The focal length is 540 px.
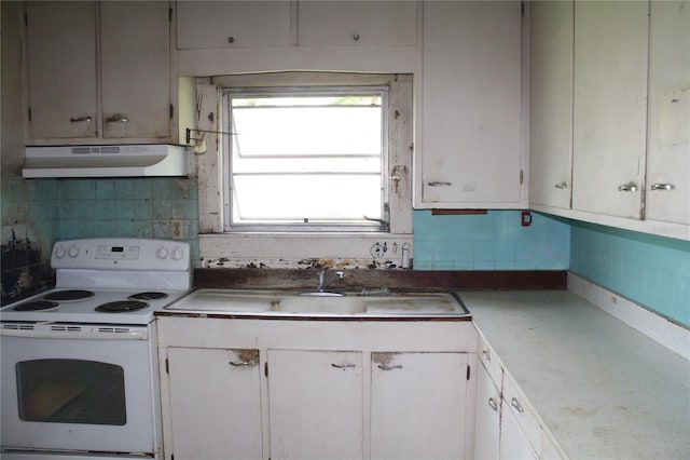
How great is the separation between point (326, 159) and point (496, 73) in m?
1.06

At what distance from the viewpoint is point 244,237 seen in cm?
316

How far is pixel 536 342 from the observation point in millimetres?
2098

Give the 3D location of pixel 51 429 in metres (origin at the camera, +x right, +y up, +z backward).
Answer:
(-1.43, -0.97, -2.64)

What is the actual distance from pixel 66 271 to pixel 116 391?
890mm

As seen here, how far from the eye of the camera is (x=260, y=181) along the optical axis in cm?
324

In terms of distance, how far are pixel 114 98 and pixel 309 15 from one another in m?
1.11

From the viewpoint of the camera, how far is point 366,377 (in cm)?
255

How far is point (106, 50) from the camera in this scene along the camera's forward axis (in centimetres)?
284

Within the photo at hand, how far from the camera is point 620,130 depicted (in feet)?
5.47

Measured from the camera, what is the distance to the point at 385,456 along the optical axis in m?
2.57

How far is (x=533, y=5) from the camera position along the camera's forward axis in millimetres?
2633

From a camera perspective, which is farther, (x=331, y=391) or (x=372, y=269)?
(x=372, y=269)

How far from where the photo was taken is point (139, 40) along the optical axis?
2.82 meters

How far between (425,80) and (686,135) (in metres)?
1.56

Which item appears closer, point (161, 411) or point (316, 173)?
point (161, 411)

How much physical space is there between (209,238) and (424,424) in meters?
1.58

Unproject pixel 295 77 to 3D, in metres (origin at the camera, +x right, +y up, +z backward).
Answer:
(-0.28, 0.86, -3.07)

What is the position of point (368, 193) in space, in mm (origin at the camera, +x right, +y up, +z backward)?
(137, 213, -3191)

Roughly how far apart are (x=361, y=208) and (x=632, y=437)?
2.06 m

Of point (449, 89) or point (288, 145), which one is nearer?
point (449, 89)
